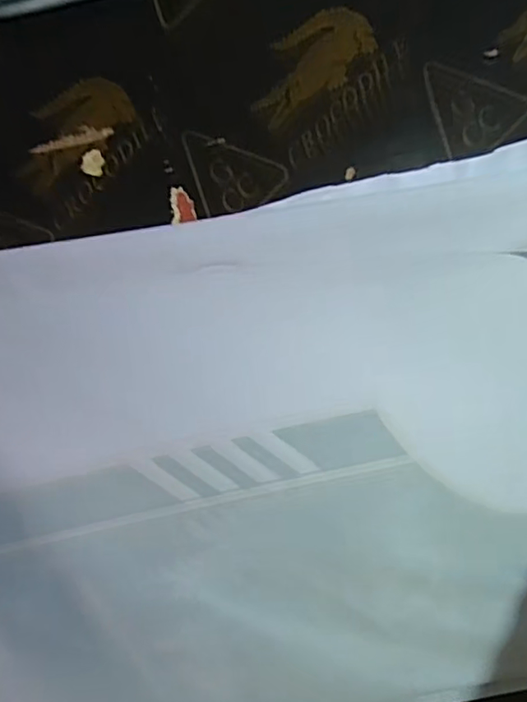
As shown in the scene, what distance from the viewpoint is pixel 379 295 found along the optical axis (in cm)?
43.4

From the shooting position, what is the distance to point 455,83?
466 millimetres

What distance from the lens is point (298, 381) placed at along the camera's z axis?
0.438m

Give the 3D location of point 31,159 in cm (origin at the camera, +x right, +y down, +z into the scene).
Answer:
(-18.7, -14.2, 45.2)

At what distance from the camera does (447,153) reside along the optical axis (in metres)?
0.460

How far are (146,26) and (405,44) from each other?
20.5 centimetres

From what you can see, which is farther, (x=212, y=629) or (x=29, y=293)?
(x=29, y=293)

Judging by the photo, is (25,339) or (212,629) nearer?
(212,629)

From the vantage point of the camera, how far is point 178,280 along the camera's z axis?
1.457ft

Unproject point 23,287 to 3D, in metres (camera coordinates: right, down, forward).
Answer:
(-0.201, -0.043, 0.448)

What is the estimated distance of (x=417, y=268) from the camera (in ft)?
1.419

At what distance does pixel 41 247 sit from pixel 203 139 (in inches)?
6.23

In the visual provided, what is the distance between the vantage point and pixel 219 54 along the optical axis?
460 millimetres

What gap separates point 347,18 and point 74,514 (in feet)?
1.474

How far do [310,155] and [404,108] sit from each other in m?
0.084

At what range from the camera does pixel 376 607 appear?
0.417 metres

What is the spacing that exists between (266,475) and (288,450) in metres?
0.029

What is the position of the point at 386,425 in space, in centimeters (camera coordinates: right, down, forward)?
(10.2, 7.1, 43.3)

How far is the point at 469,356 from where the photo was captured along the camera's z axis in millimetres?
433

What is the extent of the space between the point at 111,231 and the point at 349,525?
0.316 metres
